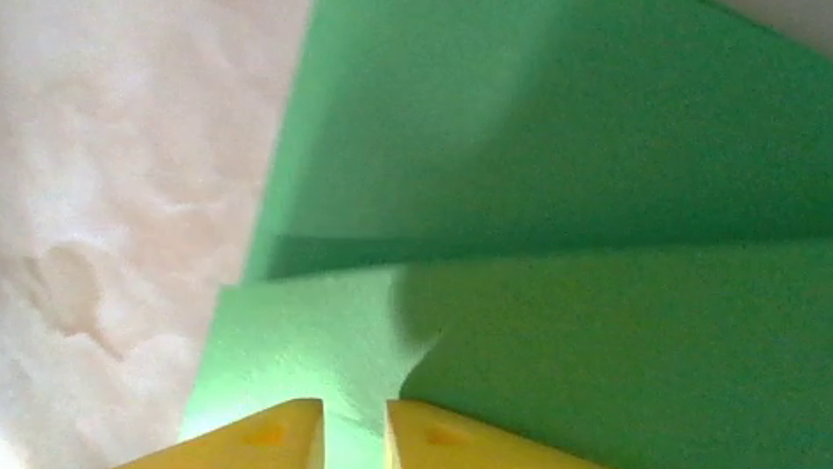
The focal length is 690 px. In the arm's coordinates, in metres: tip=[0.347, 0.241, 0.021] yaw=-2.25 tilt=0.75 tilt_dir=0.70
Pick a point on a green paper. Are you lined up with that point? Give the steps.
Green paper: pixel (510, 93)
Going straight down, the gripper lands at: (389, 409)
Offset right in the image ≈ 0.014 m
Offset up in the image ≈ 0.048 m
Image right, in the arm's axes = (cos(yaw), sin(yaw)) = (cos(-2.25), sin(-2.25)) = (-0.628, -0.778)
Image up, in the arm's axes = (-sin(yaw), cos(yaw)) = (0.778, -0.628)
Move = offset right * image right + offset up * image up = 0.014 * (-0.628, -0.778) + 0.048 * (0.778, -0.628) = (0.029, -0.041) m
New position = tip + move = (0.347, 0.241) + (0.029, -0.041) = (0.376, 0.200) m
Distance to move = sqrt(0.029^2 + (-0.041)^2) = 0.050 m
Lined up (within 0.02 m)? 0.050 >= 0.02, so no
